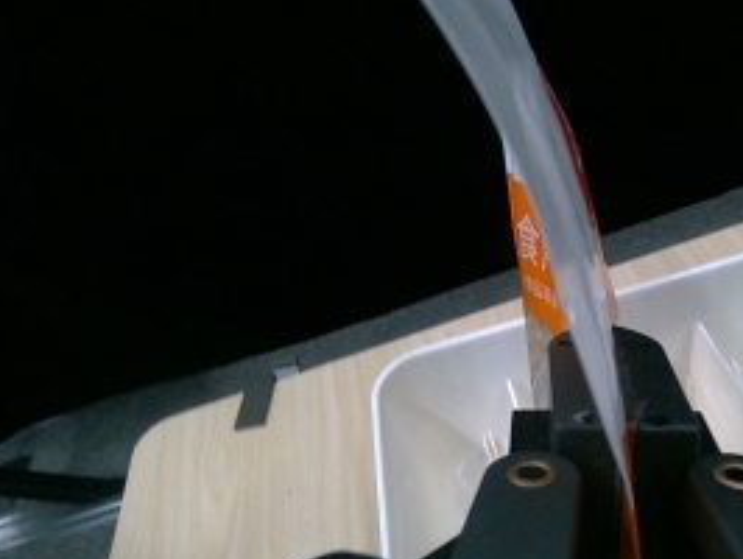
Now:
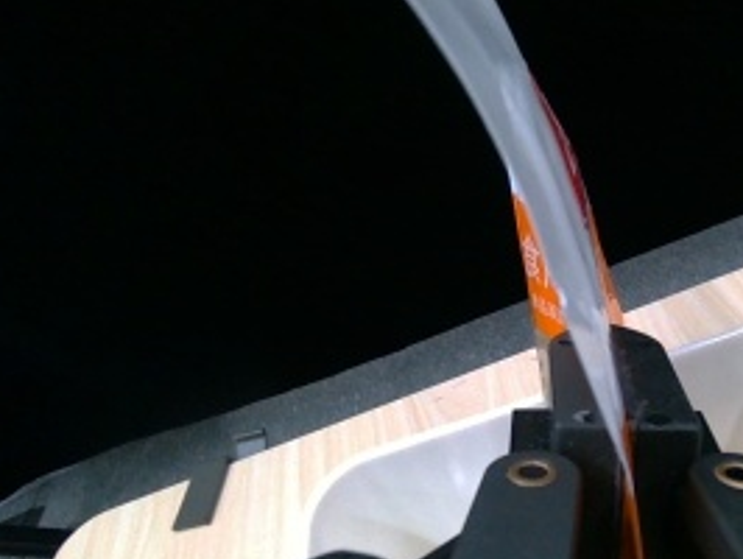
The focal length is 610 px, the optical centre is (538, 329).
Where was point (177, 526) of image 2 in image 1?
[237, 427]
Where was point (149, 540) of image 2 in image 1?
[213, 438]
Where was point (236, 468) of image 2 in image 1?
[281, 384]
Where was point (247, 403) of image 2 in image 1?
[238, 359]
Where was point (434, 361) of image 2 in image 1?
[418, 325]
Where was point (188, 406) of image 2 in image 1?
[182, 360]
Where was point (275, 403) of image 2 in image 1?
[265, 360]
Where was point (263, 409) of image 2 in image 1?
[254, 365]
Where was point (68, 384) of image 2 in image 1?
[67, 334]
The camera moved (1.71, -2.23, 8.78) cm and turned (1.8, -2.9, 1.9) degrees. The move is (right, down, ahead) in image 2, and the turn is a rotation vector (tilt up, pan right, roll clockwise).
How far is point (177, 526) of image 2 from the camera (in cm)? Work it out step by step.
Match in image 1: (237, 427)
Lens distortion: small
Without the rotation = (237, 427) rotated by (-1.8, 2.9, -1.9) degrees = (277, 454)
Parallax in x = 277 - 177 = 100 px
Pixels from centre = 277 - 538 = -261 px
Depth = (focal length * move right - pixels from centre * move ahead) / parallax = (610 * 1.71 - (-261) * 8.78) / 100 = (1043.1 - (-2291.58)) / 100 = 3334.68 / 100 = 33.3 cm
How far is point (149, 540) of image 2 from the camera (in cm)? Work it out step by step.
Match in image 1: (213, 438)
Lens distortion: small
Without the rotation = (213, 438) rotated by (-1.8, 2.9, -1.9) degrees = (254, 465)
Parallax in x = 254 - 149 = 105 px
Pixels from centre = 254 - 538 = -284 px
Depth = (focal length * move right - pixels from centre * move ahead) / parallax = (610 * 1.71 - (-284) * 8.78) / 105 = (1043.1 - (-2493.52)) / 105 = 3536.62 / 105 = 33.7 cm
